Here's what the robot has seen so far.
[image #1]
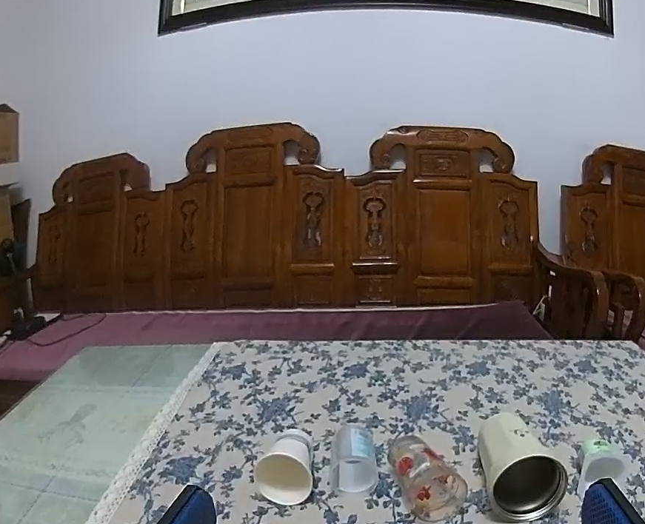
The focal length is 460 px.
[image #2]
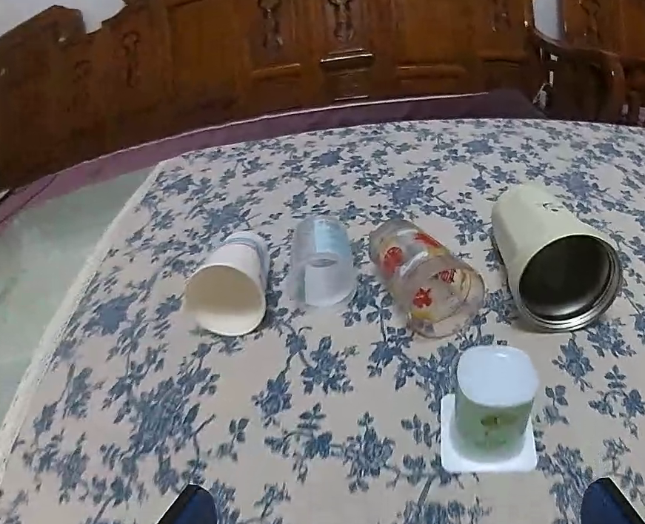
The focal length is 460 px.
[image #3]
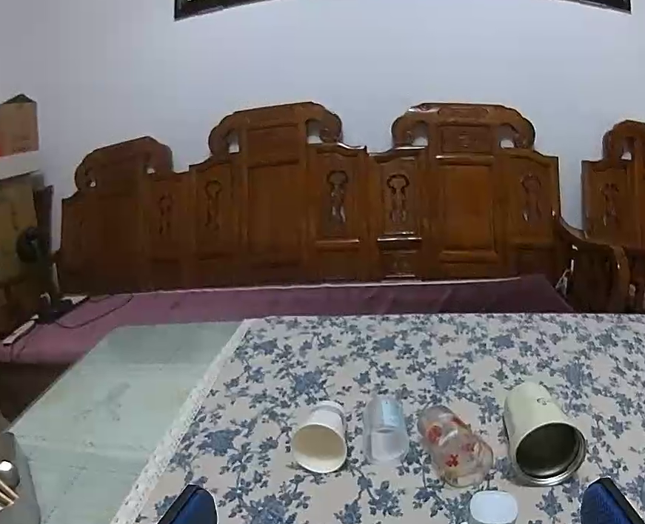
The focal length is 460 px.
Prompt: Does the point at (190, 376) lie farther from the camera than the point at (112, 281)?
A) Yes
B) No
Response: B

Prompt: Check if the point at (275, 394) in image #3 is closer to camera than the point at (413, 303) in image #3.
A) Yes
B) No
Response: A

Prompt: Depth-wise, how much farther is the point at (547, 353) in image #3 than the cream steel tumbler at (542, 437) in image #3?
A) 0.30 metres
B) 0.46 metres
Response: A

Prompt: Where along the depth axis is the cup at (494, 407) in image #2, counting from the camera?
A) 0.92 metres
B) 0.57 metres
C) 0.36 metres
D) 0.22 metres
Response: D

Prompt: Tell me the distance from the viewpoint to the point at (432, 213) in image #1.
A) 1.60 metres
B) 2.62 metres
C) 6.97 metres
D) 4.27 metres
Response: A

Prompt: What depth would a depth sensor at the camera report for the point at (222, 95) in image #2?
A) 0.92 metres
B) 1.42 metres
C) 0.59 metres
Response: B

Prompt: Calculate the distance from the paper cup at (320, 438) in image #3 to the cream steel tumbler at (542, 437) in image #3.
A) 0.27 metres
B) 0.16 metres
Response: A

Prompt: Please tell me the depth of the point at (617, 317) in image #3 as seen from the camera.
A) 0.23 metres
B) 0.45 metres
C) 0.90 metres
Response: C

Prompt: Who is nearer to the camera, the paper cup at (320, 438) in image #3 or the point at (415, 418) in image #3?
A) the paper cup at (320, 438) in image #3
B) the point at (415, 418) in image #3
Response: A

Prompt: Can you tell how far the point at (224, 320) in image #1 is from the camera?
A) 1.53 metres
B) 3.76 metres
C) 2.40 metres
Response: A

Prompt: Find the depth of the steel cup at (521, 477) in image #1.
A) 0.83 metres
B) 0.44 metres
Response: B

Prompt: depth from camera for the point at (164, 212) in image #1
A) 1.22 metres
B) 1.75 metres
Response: B

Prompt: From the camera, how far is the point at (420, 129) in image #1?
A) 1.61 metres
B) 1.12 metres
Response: A

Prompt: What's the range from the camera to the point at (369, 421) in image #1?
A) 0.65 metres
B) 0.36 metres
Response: A

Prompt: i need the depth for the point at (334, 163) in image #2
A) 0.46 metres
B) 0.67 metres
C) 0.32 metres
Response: B

